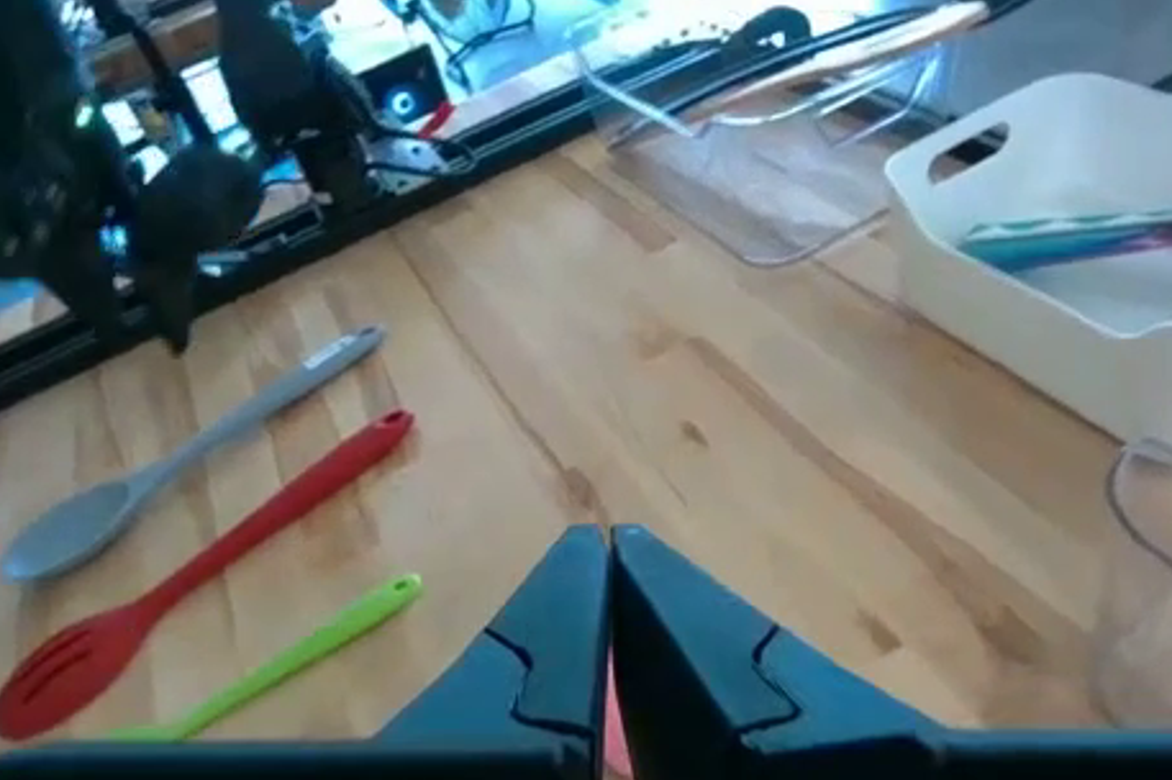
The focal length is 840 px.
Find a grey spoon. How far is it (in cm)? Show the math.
Position in the image: (188, 452)
Endpoints: (1, 574), (378, 348)
Span in the image = √((378 − 1)² + (574 − 348)²) = 440 px
Real span ≈ 26.9 cm
Distance = focal length × real span ÷ span in the image = 840 × 26.9 ÷ 440 = 51.4 cm
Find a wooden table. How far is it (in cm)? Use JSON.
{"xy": [755, 457], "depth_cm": 42.5}
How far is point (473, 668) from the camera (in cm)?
6.9
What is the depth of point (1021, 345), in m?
0.398
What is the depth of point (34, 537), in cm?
52.2
